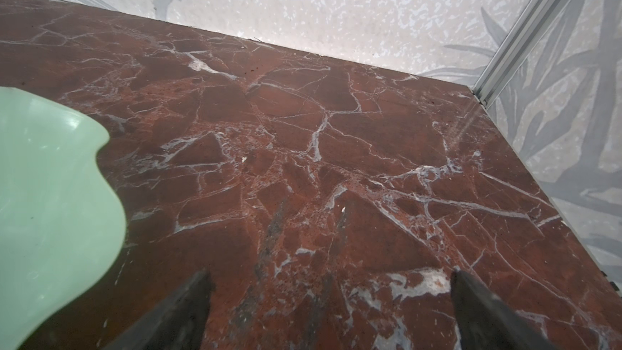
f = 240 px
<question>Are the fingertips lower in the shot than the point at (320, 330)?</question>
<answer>no</answer>
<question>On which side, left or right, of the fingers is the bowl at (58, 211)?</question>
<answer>left</answer>
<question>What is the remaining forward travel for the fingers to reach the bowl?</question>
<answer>4.5 centimeters</answer>
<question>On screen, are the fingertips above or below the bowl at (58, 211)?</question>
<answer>below</answer>
